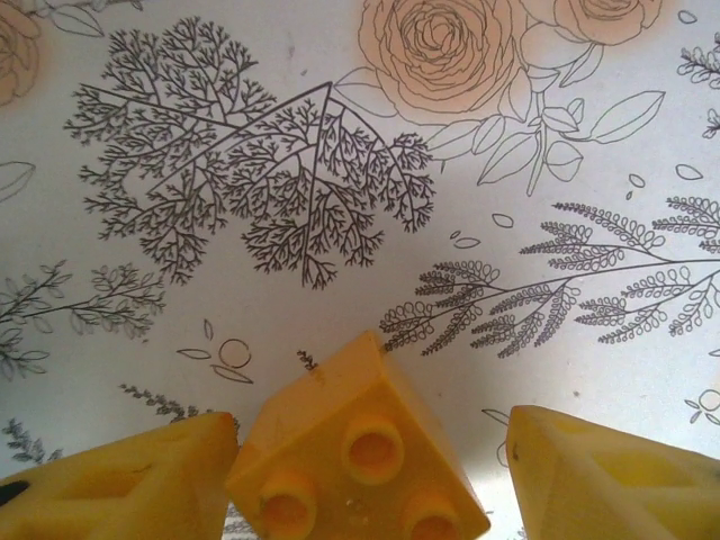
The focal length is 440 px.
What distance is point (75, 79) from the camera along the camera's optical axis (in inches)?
3.94

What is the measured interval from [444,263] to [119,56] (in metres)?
0.090

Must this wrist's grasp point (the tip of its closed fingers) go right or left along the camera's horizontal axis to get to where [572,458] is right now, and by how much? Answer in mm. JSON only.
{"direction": "right", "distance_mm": 31}

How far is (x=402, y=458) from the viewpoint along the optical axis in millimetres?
65

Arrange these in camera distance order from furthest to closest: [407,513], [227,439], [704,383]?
[704,383], [227,439], [407,513]

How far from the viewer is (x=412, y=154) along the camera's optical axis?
10.4 cm

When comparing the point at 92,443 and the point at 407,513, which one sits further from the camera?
the point at 92,443

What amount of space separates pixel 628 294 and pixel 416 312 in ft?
0.174

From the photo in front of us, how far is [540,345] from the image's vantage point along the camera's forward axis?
0.108 meters

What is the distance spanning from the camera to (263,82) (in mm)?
102

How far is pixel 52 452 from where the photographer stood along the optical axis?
10.5 cm

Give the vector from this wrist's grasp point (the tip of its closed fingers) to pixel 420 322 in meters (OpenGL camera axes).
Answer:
(0.012, 0.022, -0.013)

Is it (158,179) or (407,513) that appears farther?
(158,179)

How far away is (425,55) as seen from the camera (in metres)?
0.103

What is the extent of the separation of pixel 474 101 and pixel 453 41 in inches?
0.59

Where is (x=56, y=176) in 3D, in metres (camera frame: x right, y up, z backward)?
(-0.072, 0.022, -0.101)

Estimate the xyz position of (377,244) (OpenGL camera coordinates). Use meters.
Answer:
(0.003, 0.006, -0.105)

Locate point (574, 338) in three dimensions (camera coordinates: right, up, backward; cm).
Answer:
(5.2, -1.7, -10.8)

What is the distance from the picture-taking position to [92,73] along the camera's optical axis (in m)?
0.100

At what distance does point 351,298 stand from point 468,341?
3.1 centimetres

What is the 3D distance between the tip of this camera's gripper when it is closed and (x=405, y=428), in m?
0.029

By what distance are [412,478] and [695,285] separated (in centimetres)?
9.1

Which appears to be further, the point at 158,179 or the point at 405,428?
the point at 158,179

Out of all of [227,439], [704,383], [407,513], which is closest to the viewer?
[407,513]

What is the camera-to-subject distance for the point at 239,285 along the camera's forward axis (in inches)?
4.11

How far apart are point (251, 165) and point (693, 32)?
0.111 meters
